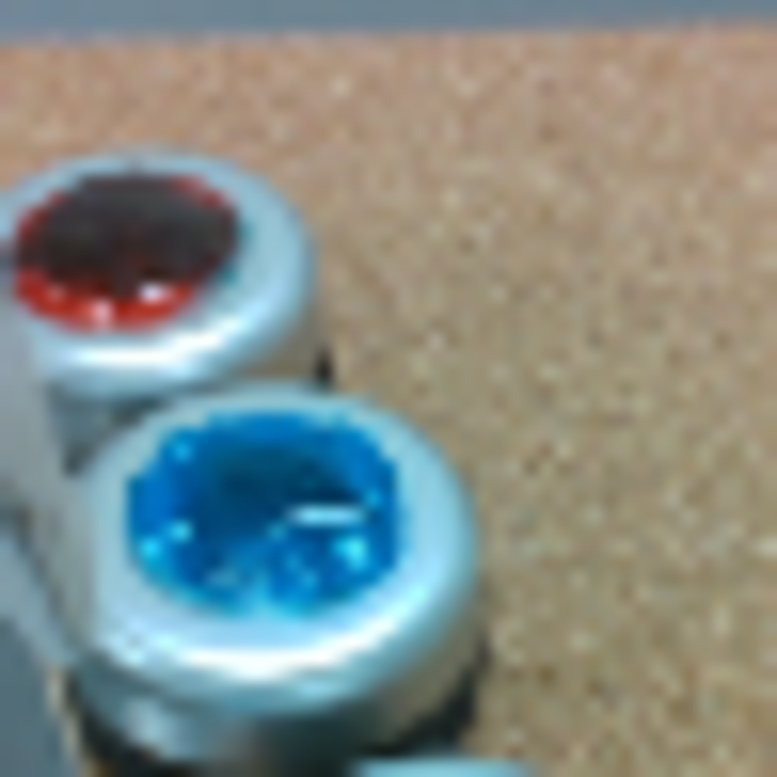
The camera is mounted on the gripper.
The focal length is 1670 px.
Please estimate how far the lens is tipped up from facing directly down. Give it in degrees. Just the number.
47
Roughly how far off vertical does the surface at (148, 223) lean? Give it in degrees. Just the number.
88
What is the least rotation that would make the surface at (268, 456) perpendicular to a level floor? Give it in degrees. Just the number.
81
